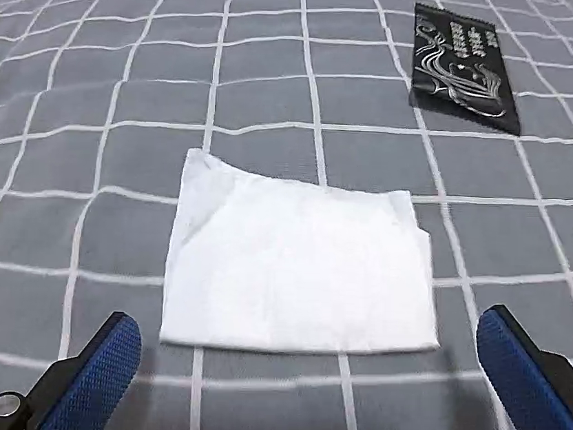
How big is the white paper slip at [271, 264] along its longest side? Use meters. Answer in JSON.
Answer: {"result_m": 0.097}
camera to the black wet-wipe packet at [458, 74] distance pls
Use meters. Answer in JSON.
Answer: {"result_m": 0.214}
